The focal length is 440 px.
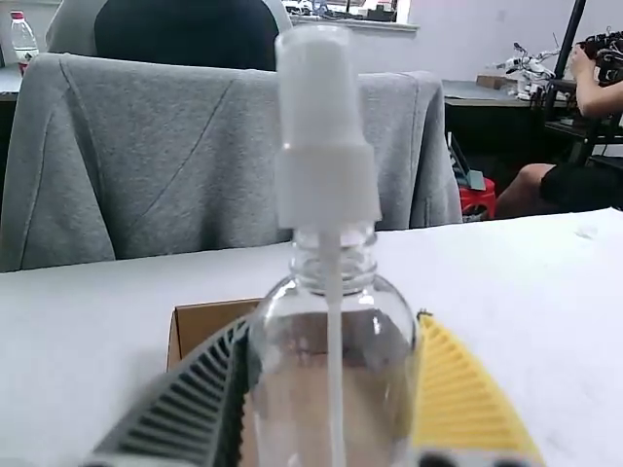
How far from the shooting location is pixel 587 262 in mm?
510

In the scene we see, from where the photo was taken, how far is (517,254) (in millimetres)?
527

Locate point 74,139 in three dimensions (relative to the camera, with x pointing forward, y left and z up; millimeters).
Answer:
(474, 256, 104)

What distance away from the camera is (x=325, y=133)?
0.293 feet

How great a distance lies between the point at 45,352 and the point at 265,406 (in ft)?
1.074

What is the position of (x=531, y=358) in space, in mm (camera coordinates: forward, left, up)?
(369, -183, -102)

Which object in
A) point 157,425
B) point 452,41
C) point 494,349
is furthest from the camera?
point 452,41

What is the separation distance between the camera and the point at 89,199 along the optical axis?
0.511m

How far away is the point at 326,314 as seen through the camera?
0.099 metres

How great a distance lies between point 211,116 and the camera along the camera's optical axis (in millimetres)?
490

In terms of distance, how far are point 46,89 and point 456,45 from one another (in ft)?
8.583

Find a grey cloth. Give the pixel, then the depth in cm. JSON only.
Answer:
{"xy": [147, 157], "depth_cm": 50.3}

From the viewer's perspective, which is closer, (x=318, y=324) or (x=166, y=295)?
(x=318, y=324)

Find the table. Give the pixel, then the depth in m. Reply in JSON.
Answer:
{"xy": [545, 282], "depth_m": 0.472}

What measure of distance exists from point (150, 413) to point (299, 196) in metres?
0.052

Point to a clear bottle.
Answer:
[331, 390]

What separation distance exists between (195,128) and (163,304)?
20.1cm

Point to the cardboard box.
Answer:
(200, 326)

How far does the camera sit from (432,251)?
21.11 inches

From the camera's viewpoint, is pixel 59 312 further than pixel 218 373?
Yes

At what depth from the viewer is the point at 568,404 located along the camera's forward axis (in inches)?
12.81
